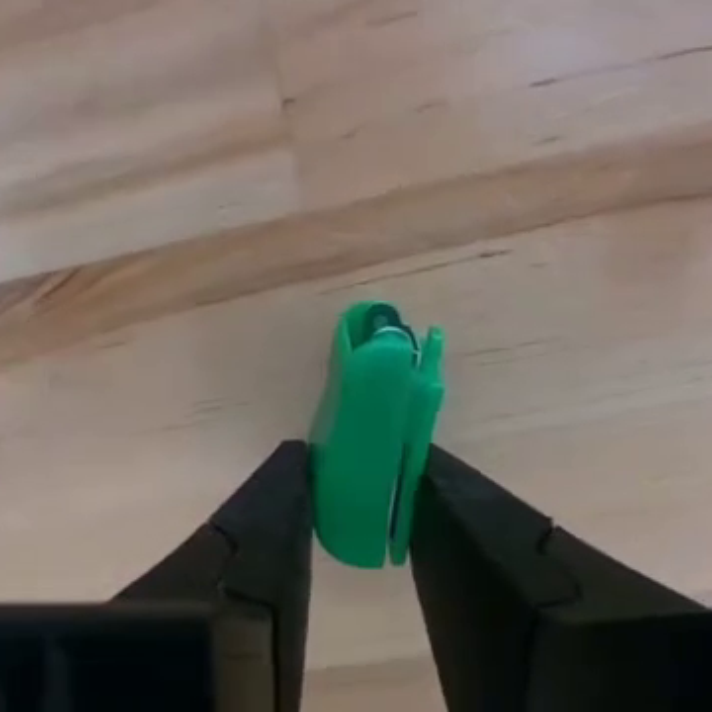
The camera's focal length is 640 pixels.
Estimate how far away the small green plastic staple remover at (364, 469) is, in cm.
9.5
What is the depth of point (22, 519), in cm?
11.9
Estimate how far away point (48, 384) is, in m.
0.105
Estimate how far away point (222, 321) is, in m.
0.099
